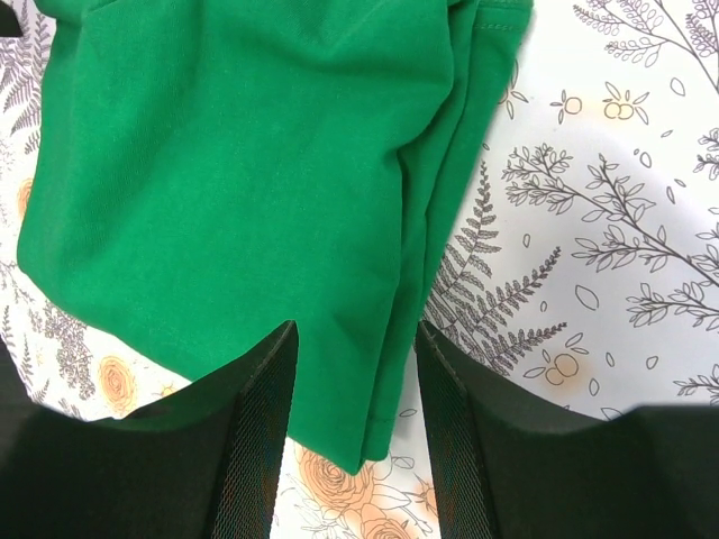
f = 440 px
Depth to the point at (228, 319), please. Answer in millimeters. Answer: 193
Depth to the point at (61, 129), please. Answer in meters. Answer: 0.239
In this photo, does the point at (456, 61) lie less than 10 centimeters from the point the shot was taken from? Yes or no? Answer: no
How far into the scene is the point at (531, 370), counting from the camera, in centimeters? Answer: 17.1
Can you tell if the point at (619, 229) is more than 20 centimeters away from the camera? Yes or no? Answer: no
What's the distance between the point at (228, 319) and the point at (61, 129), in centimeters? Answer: 15.2
